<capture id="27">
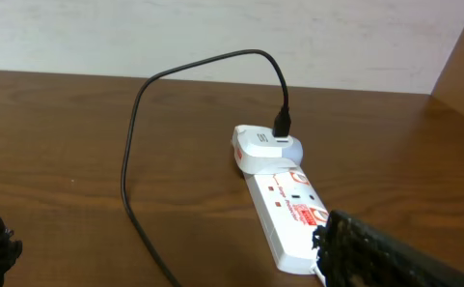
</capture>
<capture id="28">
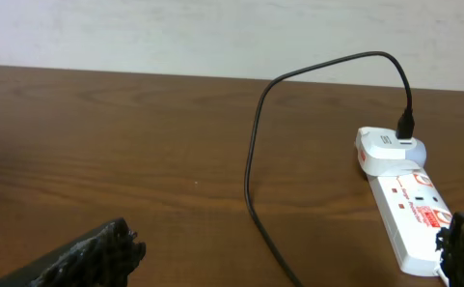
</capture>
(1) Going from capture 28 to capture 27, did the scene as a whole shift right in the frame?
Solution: No
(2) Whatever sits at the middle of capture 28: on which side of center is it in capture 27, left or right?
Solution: Left
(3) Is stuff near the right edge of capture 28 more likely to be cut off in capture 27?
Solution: No
